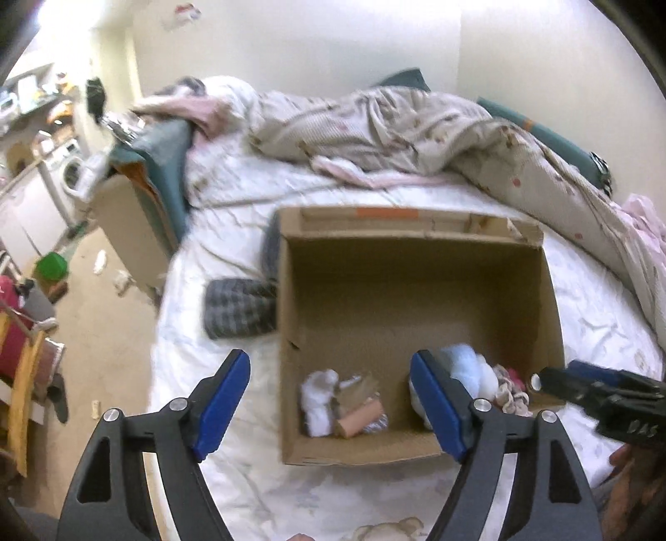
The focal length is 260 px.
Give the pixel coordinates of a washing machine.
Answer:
(69,174)

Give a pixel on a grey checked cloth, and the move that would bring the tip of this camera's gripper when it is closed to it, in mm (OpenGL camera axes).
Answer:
(237, 308), offset (-121, 2, -191)

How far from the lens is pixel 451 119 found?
0.543 m

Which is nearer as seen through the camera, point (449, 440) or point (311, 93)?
point (449, 440)

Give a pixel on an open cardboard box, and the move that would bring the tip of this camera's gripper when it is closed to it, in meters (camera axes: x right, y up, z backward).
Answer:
(375, 233), offset (0.038, 0.077, -0.082)

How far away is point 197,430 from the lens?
0.202ft

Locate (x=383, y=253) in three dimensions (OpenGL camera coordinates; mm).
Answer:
(51, 29, -240)

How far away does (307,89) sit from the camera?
3.872ft

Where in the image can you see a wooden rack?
[25, 374]

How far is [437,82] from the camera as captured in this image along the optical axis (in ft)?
3.850

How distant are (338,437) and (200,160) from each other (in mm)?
582

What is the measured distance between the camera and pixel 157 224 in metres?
0.443

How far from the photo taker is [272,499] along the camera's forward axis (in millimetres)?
185

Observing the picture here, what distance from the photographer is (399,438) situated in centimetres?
20.7

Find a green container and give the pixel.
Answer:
[52,266]

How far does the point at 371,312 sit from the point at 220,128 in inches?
22.36

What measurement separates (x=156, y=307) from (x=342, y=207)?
0.957 m

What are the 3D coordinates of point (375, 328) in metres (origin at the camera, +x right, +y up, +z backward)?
(0.052, -0.052, -0.289)

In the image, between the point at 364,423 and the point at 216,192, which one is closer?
the point at 364,423

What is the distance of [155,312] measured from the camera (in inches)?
35.53

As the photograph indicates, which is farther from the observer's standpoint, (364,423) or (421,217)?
(421,217)

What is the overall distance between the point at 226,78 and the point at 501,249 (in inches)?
51.27

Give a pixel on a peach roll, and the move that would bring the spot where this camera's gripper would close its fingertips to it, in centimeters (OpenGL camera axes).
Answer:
[360, 418], offset (3.1, -10.0, -9.8)
